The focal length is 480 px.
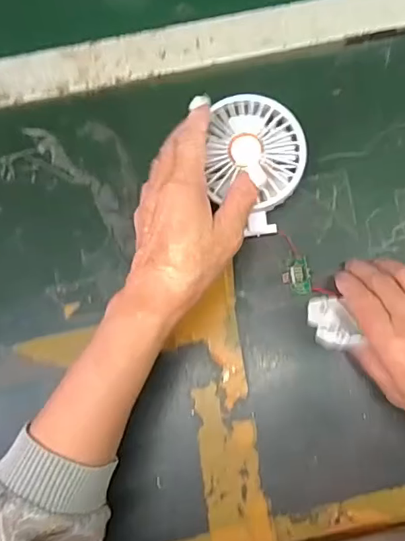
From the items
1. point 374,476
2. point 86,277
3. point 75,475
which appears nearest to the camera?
point 75,475

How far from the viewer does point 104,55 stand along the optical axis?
43.5 cm

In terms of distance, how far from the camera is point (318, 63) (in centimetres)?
40.4

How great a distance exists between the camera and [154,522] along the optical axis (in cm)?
38.2

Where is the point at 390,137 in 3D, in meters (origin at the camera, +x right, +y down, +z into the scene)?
(0.163, -0.114, 0.386)

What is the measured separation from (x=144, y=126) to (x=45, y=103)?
8.5 centimetres

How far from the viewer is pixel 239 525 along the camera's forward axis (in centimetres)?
36.8

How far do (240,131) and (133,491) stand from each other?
11.12 inches

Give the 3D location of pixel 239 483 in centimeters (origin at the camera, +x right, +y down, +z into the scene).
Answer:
(3.3, 16.2, 37.3)

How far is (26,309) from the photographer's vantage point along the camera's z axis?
0.42m

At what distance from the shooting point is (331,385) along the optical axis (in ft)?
1.22

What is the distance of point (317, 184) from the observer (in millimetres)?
393

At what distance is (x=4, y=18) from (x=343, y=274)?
687mm

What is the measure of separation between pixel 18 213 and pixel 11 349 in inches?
4.32

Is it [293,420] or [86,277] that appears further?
[86,277]

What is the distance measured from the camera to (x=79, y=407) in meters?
0.32

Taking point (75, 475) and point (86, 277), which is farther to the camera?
point (86, 277)

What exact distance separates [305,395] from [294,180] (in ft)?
0.55

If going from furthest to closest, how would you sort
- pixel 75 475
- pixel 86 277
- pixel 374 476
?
pixel 86 277
pixel 374 476
pixel 75 475

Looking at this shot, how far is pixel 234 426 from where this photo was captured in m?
0.38

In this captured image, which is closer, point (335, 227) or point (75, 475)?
point (75, 475)

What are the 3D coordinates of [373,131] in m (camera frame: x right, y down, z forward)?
(0.150, -0.120, 0.390)

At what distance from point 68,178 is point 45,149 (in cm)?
3.2
